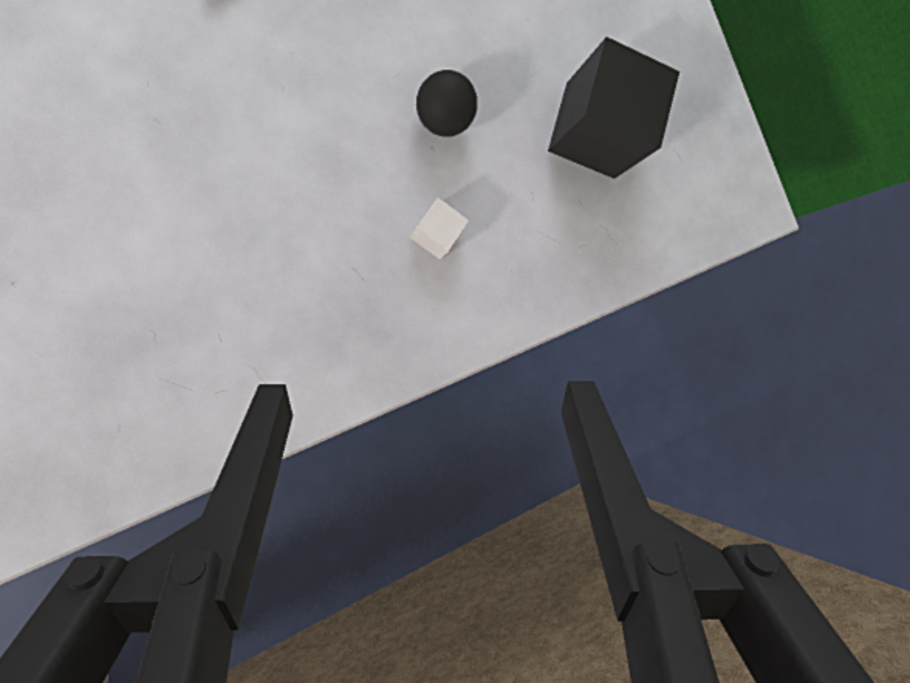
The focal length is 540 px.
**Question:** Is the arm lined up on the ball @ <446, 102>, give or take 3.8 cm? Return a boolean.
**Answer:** True

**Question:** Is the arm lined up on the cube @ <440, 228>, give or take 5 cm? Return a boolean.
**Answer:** False

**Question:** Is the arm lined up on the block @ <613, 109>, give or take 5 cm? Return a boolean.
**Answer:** False

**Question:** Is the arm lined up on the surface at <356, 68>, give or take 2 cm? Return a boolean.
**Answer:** False

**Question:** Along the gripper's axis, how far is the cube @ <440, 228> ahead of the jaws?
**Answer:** 22.3 cm or so.

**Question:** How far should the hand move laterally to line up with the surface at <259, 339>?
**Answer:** My estimate is 10.4 cm left.

